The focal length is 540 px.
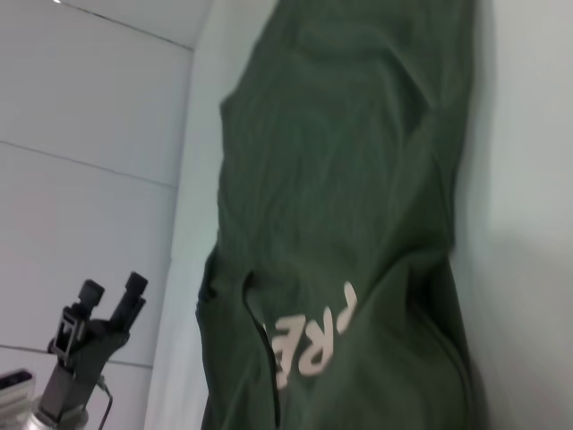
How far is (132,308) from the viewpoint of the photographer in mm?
604

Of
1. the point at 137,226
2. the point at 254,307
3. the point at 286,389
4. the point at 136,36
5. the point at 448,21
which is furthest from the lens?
the point at 136,36

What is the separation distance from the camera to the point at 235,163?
74.1cm

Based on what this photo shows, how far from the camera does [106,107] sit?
119.0 centimetres

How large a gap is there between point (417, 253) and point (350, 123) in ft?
0.61

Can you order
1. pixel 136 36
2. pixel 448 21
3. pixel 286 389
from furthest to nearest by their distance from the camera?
pixel 136 36 → pixel 286 389 → pixel 448 21

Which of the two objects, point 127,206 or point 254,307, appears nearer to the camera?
point 254,307

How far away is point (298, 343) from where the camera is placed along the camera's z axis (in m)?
0.42

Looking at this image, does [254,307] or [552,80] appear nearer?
[552,80]

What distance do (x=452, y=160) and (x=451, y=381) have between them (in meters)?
0.12

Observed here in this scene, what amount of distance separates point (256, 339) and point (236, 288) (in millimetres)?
74

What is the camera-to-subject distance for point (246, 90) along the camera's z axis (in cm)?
77.6

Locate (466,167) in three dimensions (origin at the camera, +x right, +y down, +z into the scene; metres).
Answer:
(0.095, -0.027, 0.296)

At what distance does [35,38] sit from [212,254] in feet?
2.50

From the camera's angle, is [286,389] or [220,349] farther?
[220,349]

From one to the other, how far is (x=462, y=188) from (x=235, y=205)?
437 mm

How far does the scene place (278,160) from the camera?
585 millimetres

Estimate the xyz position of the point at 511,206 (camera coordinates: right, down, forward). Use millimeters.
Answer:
(105, -5, 260)

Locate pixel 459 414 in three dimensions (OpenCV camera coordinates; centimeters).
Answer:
(6.9, 8.1, 22.5)

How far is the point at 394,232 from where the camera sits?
0.28 metres

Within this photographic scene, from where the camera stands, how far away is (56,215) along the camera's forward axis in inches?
41.25

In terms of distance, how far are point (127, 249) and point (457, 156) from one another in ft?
2.94

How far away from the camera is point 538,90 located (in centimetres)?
26.3
